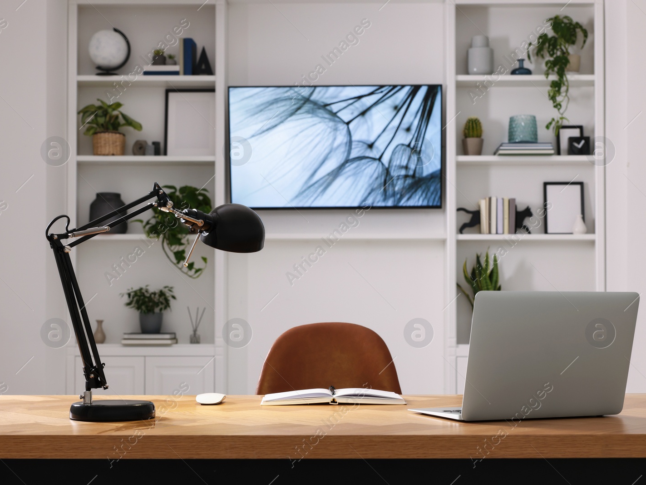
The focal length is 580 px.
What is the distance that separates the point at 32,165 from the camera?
303 cm

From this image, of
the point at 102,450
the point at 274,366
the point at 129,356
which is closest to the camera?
the point at 102,450

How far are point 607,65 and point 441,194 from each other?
117 centimetres

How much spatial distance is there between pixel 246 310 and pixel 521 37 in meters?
2.28

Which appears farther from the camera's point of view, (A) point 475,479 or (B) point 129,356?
(B) point 129,356

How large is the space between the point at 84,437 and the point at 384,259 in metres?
2.46

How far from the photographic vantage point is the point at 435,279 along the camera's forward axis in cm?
336

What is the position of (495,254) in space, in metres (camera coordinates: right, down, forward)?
(1.00, 0.07, 3.35)

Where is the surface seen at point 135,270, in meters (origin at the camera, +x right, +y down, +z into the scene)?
(-1.11, 0.17, 3.41)

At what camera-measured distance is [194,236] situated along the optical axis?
338 centimetres

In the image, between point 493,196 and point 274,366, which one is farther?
point 493,196

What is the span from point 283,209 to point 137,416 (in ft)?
7.21

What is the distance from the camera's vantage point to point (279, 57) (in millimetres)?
3432

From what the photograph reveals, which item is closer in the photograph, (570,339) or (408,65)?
(570,339)

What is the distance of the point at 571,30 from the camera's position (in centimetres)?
326

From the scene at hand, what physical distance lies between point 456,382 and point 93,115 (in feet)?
8.37

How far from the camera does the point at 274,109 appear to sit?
3.30 meters

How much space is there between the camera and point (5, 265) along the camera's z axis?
9.85 ft

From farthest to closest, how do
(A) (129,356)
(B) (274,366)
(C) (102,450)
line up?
(A) (129,356) → (B) (274,366) → (C) (102,450)

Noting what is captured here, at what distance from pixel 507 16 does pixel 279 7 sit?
1.36 m

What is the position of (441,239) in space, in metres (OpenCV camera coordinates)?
(0.69, -0.02, 3.35)

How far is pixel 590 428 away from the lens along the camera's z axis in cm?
112

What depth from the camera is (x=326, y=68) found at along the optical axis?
3414 mm
